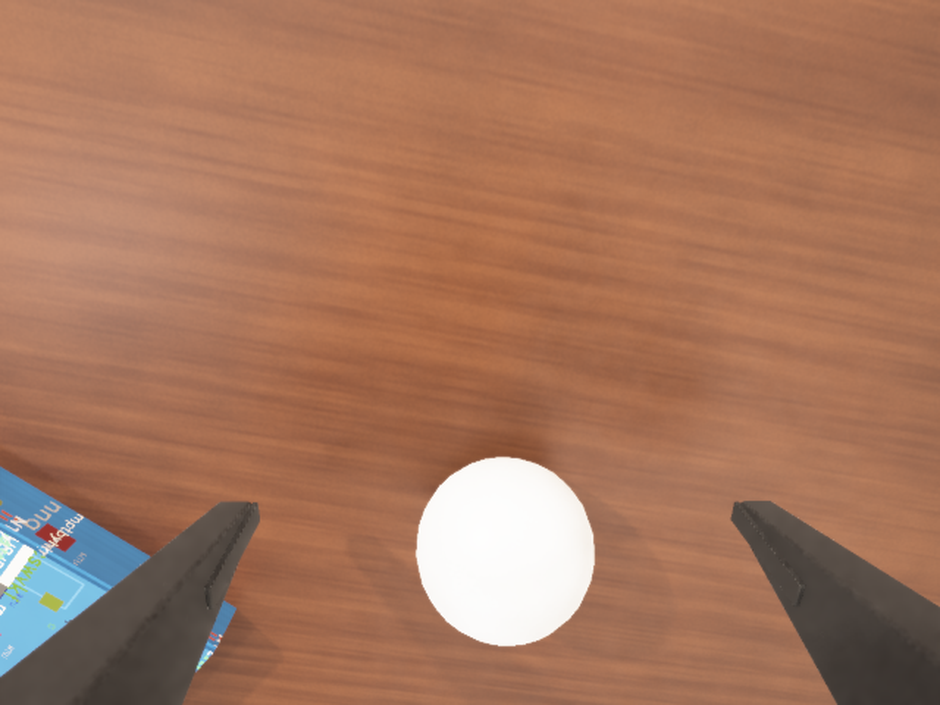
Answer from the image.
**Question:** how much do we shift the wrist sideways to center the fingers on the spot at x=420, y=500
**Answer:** 1.9cm to the left

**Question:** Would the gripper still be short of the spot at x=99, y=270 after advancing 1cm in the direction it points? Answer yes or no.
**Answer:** yes

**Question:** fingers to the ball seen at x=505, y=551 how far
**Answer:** roughly 1.5cm

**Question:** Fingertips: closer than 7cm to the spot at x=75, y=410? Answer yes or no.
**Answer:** no

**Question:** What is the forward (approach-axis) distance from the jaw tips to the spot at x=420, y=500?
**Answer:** roughly 2.1cm

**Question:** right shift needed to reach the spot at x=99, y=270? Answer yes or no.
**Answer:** no

